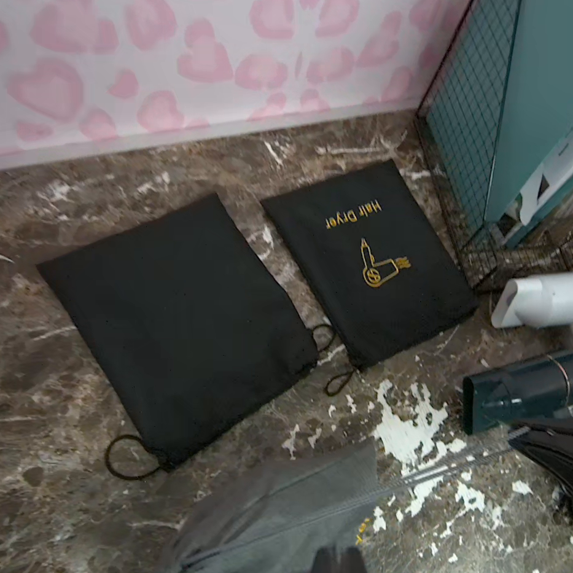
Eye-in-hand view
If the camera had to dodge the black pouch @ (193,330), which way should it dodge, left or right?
right

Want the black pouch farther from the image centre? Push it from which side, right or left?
right

